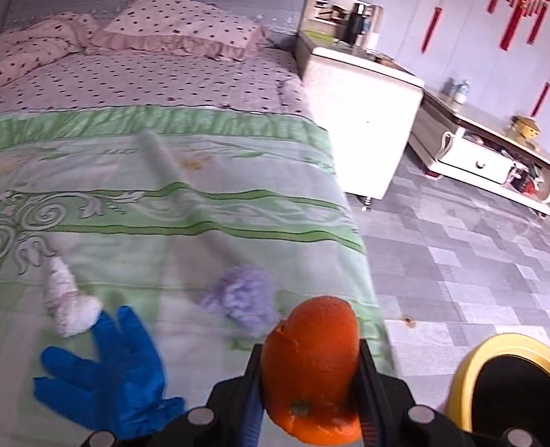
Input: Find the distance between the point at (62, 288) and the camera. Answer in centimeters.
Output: 25.9 cm
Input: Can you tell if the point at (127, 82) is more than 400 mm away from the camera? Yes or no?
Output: yes
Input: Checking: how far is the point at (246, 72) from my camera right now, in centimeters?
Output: 112.6 cm
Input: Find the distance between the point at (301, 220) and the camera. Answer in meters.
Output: 0.426 m
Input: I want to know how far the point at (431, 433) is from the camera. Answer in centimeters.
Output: 6.0 cm
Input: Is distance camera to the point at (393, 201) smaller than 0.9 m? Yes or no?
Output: no
